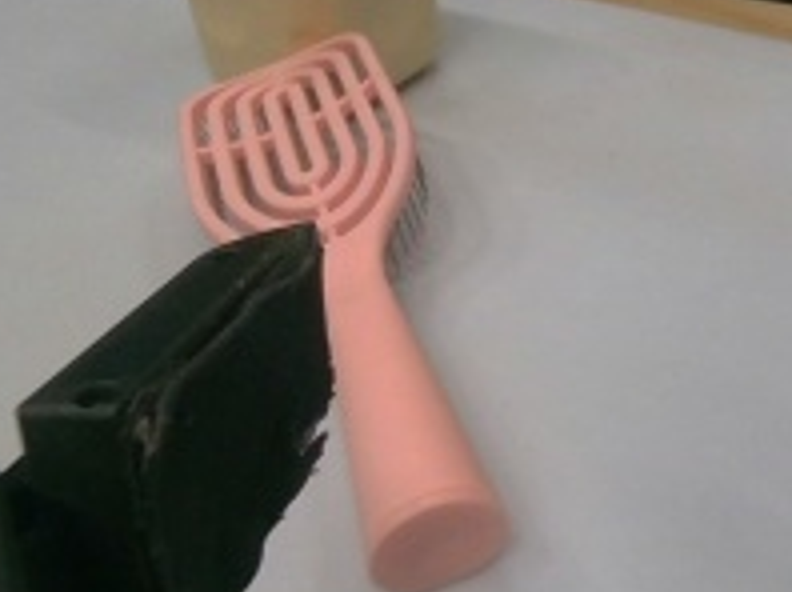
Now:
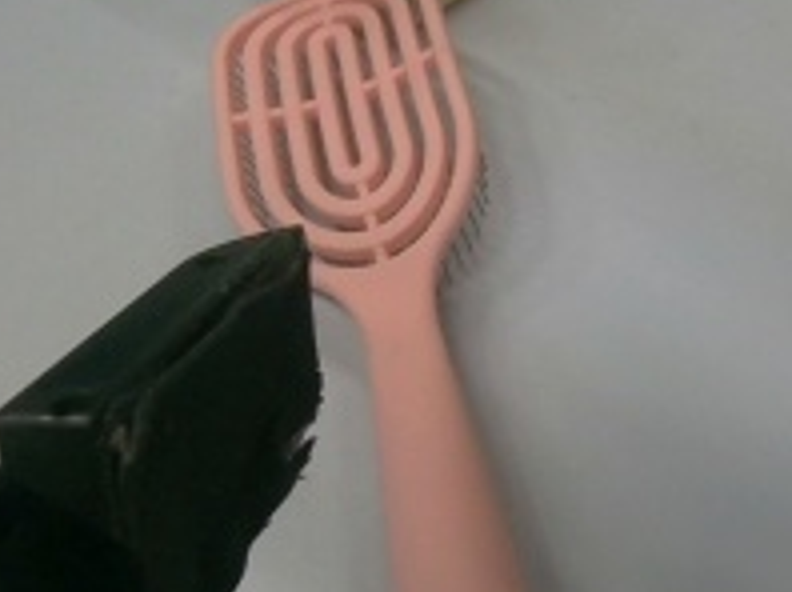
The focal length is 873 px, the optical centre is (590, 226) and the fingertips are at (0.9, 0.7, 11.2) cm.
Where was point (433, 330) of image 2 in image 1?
[383, 283]
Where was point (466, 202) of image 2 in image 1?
[406, 186]
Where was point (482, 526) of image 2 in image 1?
[434, 409]
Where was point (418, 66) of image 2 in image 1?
[360, 94]
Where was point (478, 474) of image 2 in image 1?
[428, 384]
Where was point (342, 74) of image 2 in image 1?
[293, 112]
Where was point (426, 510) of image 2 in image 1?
[381, 401]
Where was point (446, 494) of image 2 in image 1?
[399, 389]
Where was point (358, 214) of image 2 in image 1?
[311, 206]
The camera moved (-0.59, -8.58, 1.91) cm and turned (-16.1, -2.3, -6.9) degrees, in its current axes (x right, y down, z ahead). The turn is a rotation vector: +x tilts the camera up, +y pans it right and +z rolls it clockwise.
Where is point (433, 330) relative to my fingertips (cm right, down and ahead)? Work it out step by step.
Match in image 1: (383, 283)
Lens distortion: small
Without the rotation = (383, 283) rotated by (16.1, 2.3, 6.9) degrees = (425, 12)
Disparity in y = 12 − 330 = -318 px
Pixels from centre = 12 − 226 = -214 px
Depth = (focal length × move down − pixels from centre × move ahead) ÷ disparity = (873 × (-8.58) − (-214) × 1.91) ÷ (-318) = (-7490.34 − (-408.74)) ÷ (-318) = -7081.6 ÷ (-318) = 22.3 cm
Right of the camera = (x − centre x) × depth ÷ focal length = (433 − 590) × 22.3 ÷ 873 = -4.0 cm
Down from the camera = (y − centre y) × depth ÷ focal length = (330 − 226) × 22.3 ÷ 873 = 2.7 cm
From the fingertips = (right, down, depth) − fingertips = (-4.0, 2.7, 22.3) − (0.9, 0.7, 11.2) = (-4.9, 2.0, 11.1) cm
Between the fingers? no
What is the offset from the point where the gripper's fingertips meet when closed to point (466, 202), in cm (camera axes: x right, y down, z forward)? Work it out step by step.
Match in image 1: (406, 186)
Lens distortion: small
Without the rotation = (406, 186) rotated by (16.1, 2.3, 6.9) degrees = (455, -89)
Disparity in y = -89 − 202 = -291 px
Pixels from centre = -89 − 226 = -315 px
Depth = (focal length × move down − pixels from centre × move ahead) ÷ disparity = (873 × (-8.58) − (-315) × 1.91) ÷ (-291) = (-7490.34 − (-601.65)) ÷ (-291) = -6888.69 ÷ (-291) = 23.7 cm
Right of the camera = (x − centre x) × depth ÷ focal length = (466 − 590) × 23.7 ÷ 873 = -3.4 cm
Down from the camera = (y − centre y) × depth ÷ focal length = (202 − 226) × 23.7 ÷ 873 = -0.7 cm
From the fingertips = (right, down, depth) − fingertips = (-3.4, -0.7, 23.7) − (0.9, 0.7, 11.2) = (-4.3, -1.4, 12.5) cm
Between the fingers? no
